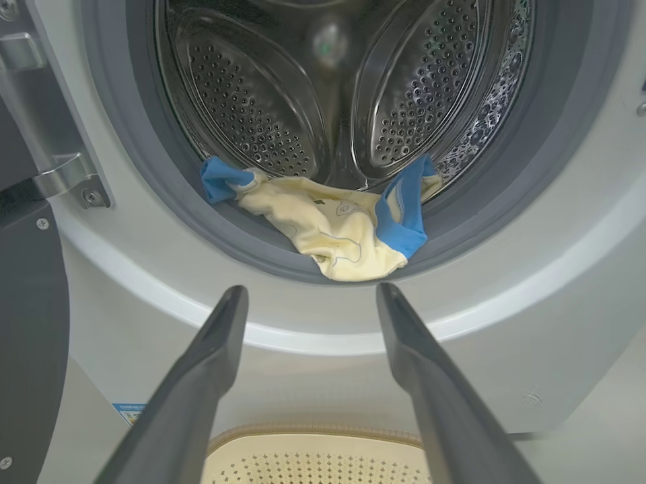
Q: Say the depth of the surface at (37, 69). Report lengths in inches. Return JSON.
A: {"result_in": 7.4}
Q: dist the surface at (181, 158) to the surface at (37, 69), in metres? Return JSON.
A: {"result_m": 0.100}
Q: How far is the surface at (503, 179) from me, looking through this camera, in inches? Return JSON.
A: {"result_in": 10.3}
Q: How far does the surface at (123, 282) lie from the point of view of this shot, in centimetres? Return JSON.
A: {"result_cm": 26.4}
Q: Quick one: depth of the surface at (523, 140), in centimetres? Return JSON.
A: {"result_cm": 24.7}
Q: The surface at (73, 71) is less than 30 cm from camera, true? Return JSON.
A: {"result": true}
